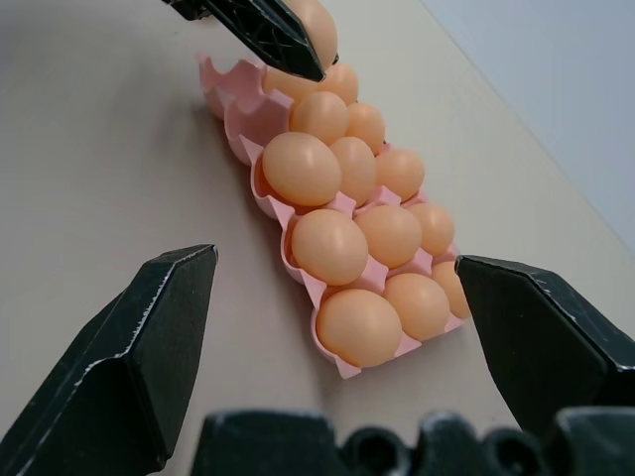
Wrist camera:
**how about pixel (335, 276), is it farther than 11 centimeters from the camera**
Yep

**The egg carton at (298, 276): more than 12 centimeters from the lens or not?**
Yep

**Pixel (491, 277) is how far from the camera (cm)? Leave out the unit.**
8

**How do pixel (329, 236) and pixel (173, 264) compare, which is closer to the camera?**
pixel (173, 264)

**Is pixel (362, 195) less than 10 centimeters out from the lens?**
Nope

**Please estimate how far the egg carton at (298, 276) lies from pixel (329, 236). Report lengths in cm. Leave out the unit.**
3

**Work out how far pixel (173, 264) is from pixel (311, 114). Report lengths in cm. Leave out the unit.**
20

